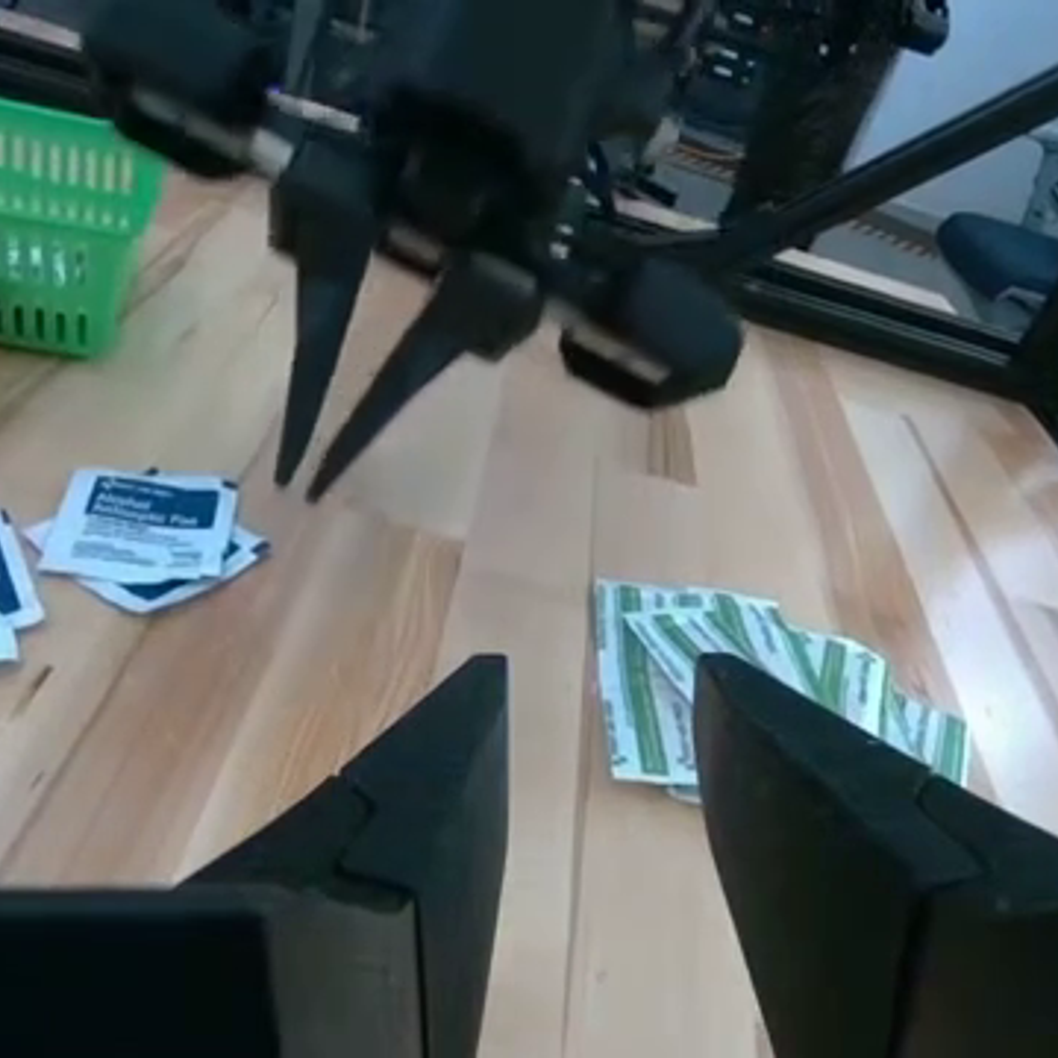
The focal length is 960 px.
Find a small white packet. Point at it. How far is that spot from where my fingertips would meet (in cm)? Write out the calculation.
Where the fingertips would meet: pixel (609, 705), depth ≈ 11.0 cm
Small white packet: pixel (145, 524), depth ≈ 28.5 cm
Ahead = object depth − fingertip depth = 28.5 − 11.0 = 17.5 cm
Right of the fingertips ≈ -12.3 cm
Down from the fingertips ≈ -2.3 cm
Straight-line distance = √(ahead² + right² + down²) = √(17.5² + (-12.3)² + (-2.3)²) = 21.5 cm
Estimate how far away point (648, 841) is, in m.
0.242
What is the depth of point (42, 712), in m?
0.225
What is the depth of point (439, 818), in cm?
6.7
